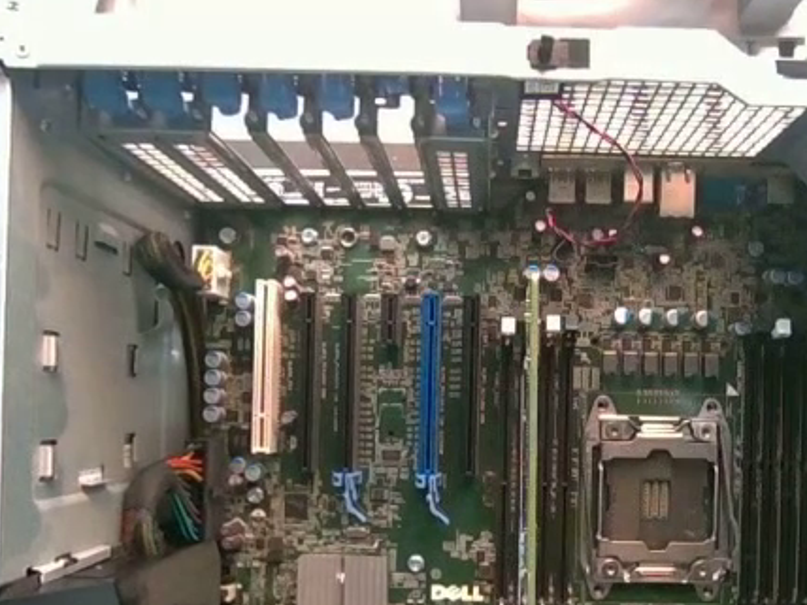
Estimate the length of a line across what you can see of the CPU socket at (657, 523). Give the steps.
Real span ≈ 8.4 cm
Opposite edges: (656, 582), (659, 416)
Span in pixels = √((659 - 656)² + (582 - 416)²) = 166 px
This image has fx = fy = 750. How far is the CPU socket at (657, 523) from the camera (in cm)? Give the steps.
Depth = focal length · real span / span in pixels = 750 · 8.4 / 166 = 38.0 cm
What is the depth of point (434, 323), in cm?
37.2
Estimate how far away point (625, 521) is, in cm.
37.9
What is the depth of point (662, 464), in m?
0.379
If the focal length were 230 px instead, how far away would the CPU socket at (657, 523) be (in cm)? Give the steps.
Depth = focal length · real span / span in pixels = 230 · 8.4 / 166 = 11.6 cm
